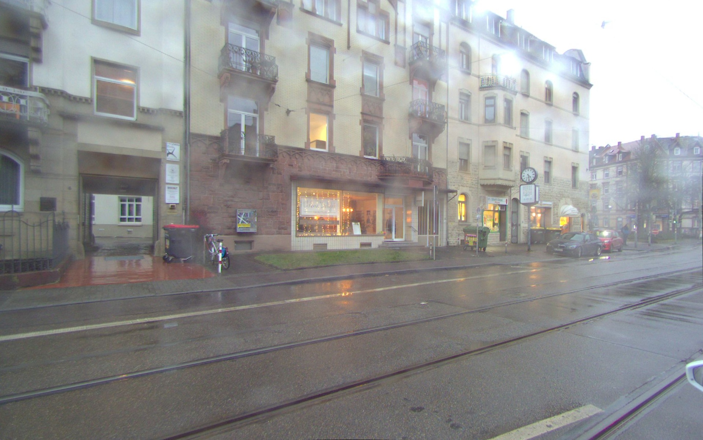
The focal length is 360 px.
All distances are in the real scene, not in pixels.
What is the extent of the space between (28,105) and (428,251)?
15909 millimetres

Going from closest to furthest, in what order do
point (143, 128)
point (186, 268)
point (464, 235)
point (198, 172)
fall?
point (186, 268) < point (143, 128) < point (198, 172) < point (464, 235)

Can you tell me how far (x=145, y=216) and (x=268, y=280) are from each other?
29.9 meters

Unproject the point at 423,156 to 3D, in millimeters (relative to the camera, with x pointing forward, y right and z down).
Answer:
(23982, 4629, -4221)

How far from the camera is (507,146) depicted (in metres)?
27.2

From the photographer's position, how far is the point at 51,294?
302 inches

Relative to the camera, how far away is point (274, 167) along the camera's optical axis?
17723mm

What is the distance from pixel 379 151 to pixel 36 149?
15.5 m

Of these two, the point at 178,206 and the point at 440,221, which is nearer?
the point at 178,206

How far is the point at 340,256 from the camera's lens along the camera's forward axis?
1367cm

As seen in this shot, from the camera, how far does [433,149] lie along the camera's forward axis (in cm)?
2401

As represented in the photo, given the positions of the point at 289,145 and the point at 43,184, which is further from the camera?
the point at 289,145

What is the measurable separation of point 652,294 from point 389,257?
328 inches

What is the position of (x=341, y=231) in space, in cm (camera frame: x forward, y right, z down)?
(2342, -81, 53)

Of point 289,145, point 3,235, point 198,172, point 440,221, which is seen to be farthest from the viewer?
point 440,221

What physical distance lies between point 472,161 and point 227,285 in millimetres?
20669

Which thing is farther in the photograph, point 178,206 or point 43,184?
point 178,206

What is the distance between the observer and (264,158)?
16459mm

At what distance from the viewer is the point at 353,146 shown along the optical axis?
20393mm

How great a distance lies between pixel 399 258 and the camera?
14832 mm

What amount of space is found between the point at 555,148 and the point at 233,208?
30.1 meters

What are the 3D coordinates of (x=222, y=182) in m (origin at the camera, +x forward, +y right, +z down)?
(16.28, -5.97, -1.76)

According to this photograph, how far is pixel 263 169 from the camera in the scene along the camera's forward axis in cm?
1710
